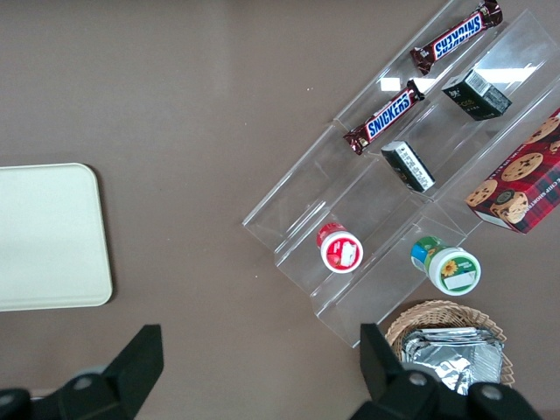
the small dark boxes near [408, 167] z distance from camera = 44.1 cm.
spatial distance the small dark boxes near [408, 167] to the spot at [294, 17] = 31.3 cm.
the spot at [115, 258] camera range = 62.8 cm.
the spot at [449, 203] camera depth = 54.9 cm.
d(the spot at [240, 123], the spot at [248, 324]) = 36.3 cm.
